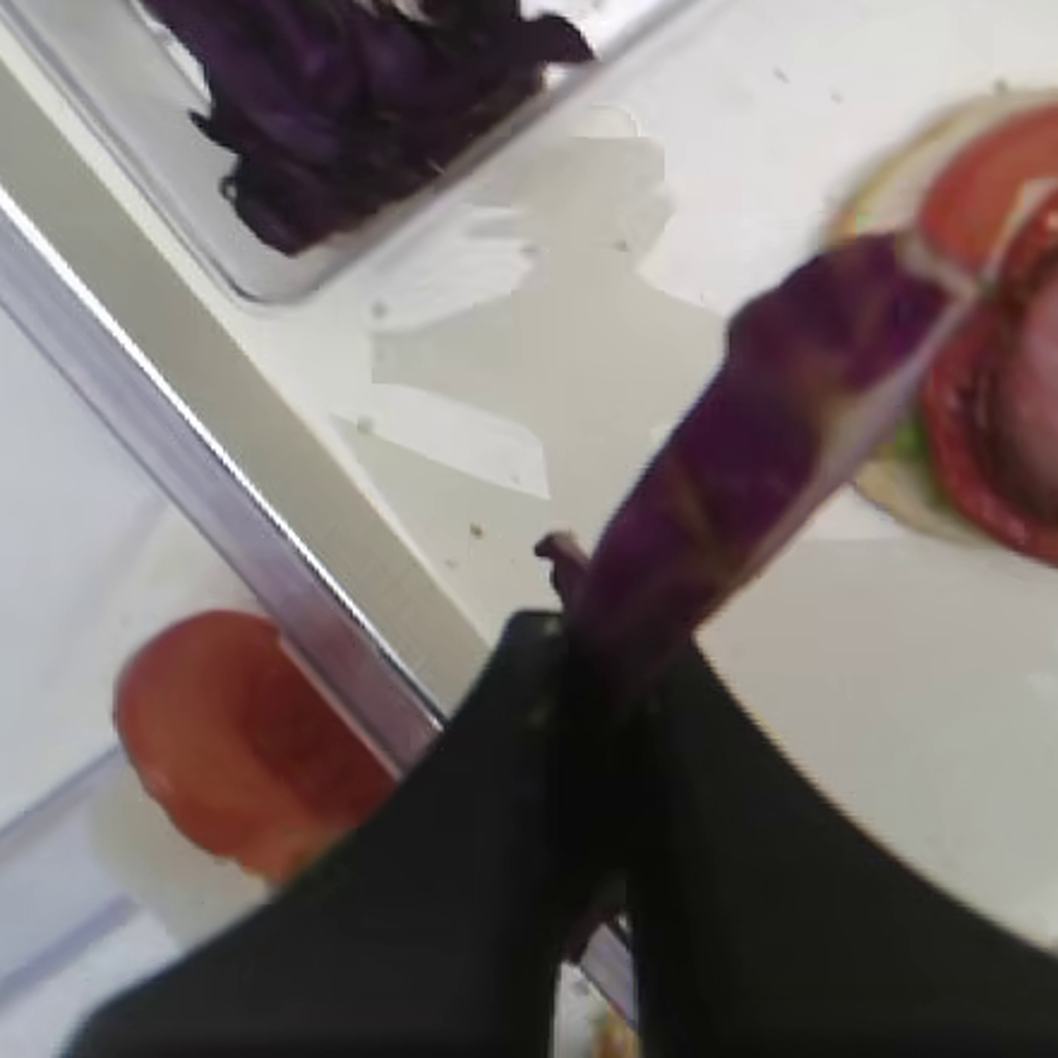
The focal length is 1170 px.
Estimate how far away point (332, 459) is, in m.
0.246
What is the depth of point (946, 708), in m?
0.260
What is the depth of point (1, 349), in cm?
24.1
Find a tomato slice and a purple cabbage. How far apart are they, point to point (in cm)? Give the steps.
Tomato slice: pixel (248, 759), depth ≈ 20.7 cm
Purple cabbage: pixel (361, 39), depth ≈ 20.6 cm
Difference in the image plane ≈ 12.7 cm
Depth difference = 20.7 − 20.6 = 0.1 cm
Total distance = √(difference in the image plane² + depth difference²) = √(12.7² + 0.1²) = 12.7 cm
